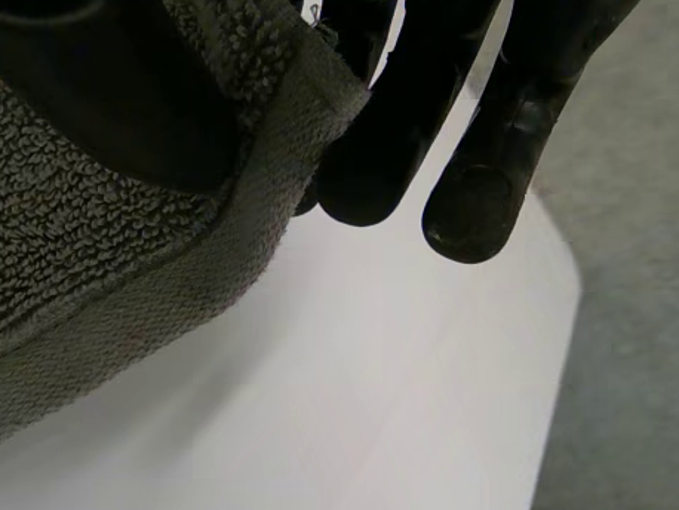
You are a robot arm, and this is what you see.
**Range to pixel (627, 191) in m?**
0.632 m

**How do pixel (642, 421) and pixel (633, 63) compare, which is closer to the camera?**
pixel (633, 63)

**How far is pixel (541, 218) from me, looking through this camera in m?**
0.637 m

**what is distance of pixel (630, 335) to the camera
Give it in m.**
0.690 m

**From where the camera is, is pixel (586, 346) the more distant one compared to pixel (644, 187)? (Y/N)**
Y

